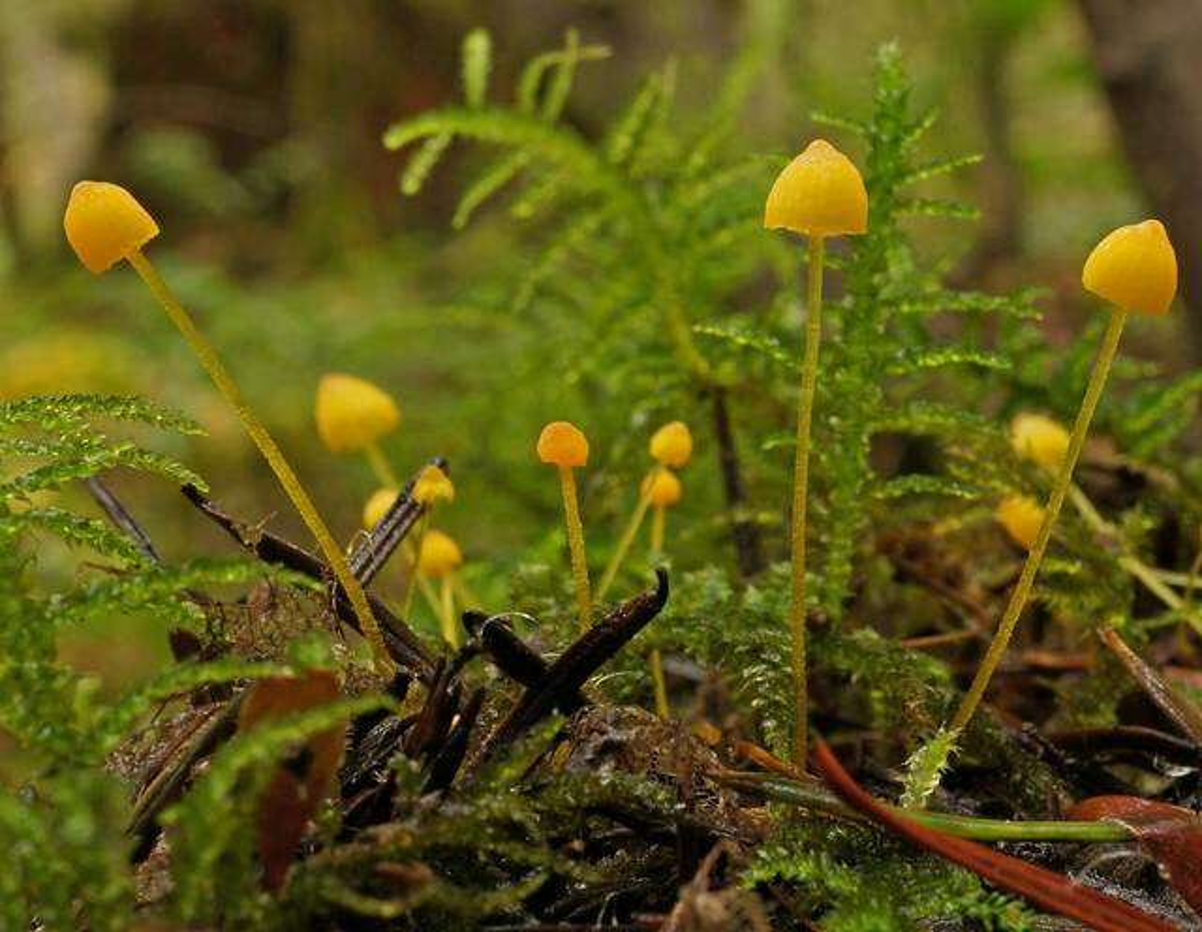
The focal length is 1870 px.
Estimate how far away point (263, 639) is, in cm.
13.2
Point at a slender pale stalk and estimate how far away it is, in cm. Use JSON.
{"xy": [801, 508], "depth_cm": 12.9}
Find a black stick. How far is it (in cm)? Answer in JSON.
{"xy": [320, 572], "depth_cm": 13.8}
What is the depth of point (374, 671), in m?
0.131
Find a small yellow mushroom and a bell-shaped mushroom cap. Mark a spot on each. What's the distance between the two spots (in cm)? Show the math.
Small yellow mushroom: pixel (810, 213), depth ~ 12.1 cm
Bell-shaped mushroom cap: pixel (817, 194), depth ~ 12.1 cm
Difference across the image ~ 0.1 cm
Depth difference = 12.1 - 12.1 = 0.0 cm
Total distance = sqrt(difference across the image**2 + depth difference**2) = sqrt(0.1**2 + 0.0**2) = 0.1 cm
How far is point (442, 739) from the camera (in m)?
0.121
